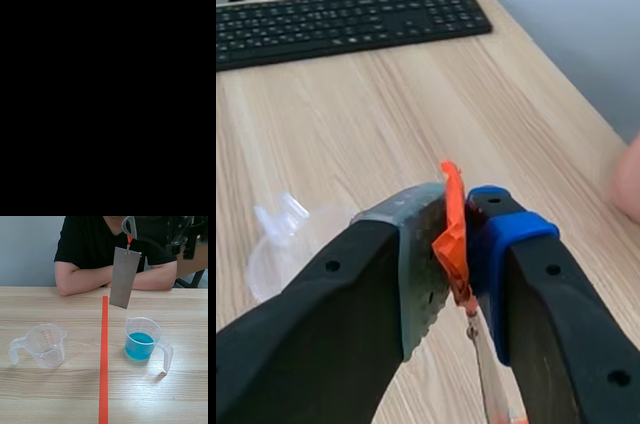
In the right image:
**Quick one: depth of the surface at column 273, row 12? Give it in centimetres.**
72.5 cm

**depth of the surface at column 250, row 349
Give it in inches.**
2.8 in

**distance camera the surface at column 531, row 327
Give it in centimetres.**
8.6 cm

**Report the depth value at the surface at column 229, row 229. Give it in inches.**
20.5 in

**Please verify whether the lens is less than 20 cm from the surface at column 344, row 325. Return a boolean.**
True

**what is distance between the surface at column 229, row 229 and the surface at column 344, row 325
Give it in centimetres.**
46.3 cm

